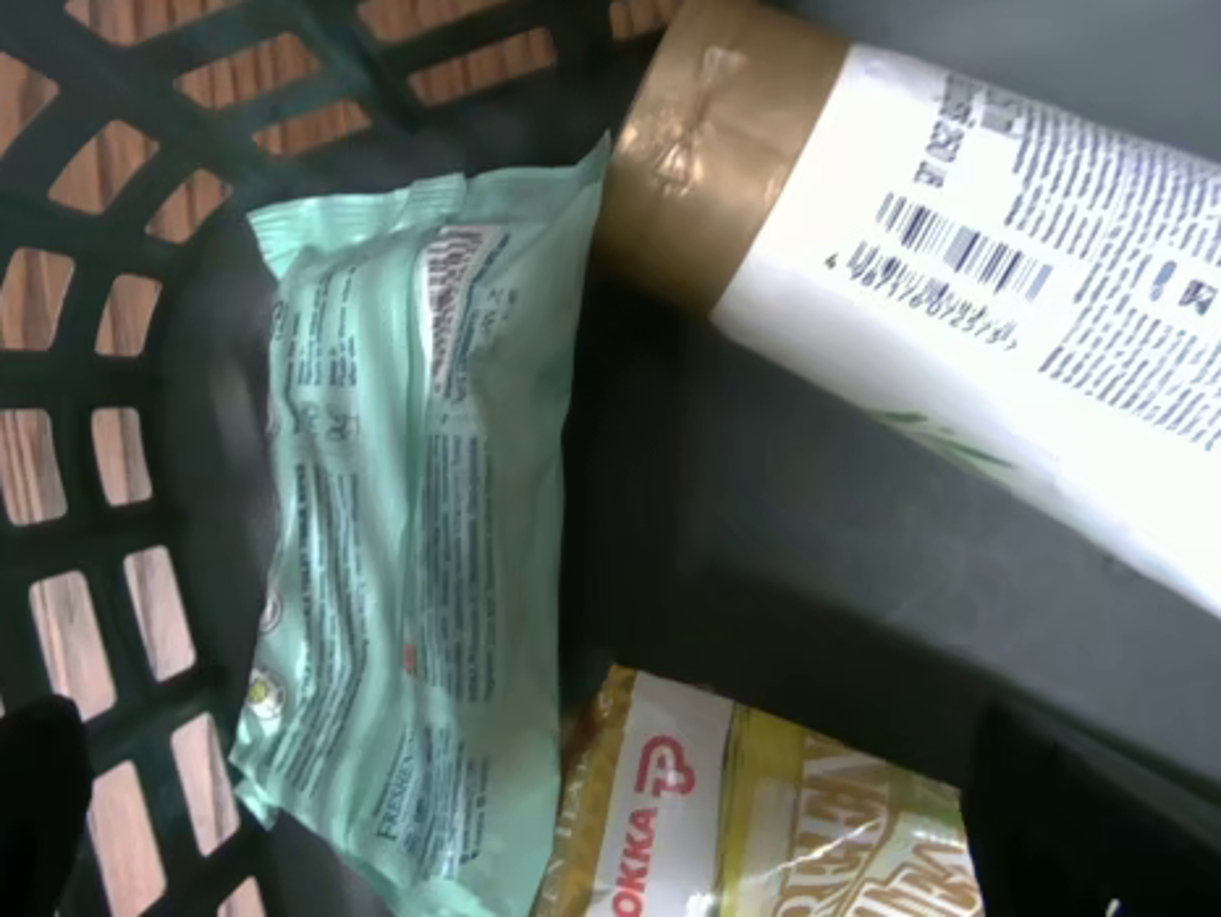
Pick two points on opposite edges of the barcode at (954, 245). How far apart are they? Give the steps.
Physical size ~ 2.6 cm
Edge pixels: (879, 210), (1042, 287)
Size in the image = sqrt((1042 - 879)**2 + (287 - 210)**2) = 180 px
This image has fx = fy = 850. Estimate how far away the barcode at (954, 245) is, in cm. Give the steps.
Depth = focal length * physical size / size in the image = 850 * 2.6 / 180 = 12.3 cm
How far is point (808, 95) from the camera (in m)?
0.120
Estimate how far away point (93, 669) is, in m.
0.154
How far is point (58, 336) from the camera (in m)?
0.152
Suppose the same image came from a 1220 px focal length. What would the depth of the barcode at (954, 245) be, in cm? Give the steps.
Depth = focal length * physical size / size in the image = 1220 * 2.6 / 180 = 17.6 cm
